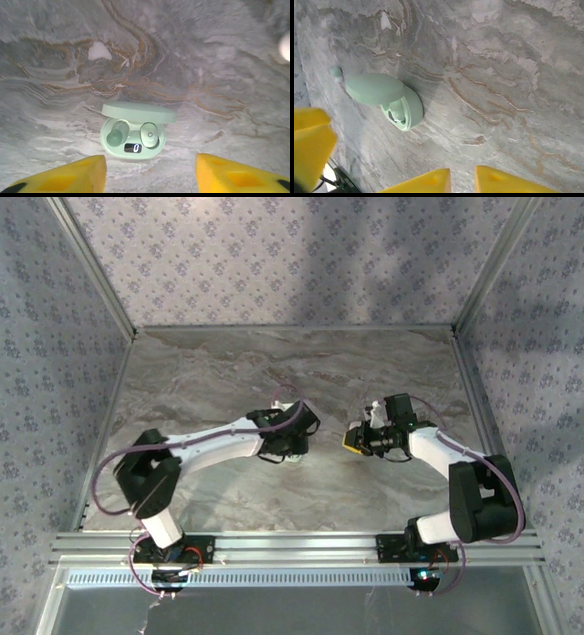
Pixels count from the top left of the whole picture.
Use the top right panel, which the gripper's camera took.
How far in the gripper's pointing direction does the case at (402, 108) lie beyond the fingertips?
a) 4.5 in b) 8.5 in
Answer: a
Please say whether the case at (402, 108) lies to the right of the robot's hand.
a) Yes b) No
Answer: b
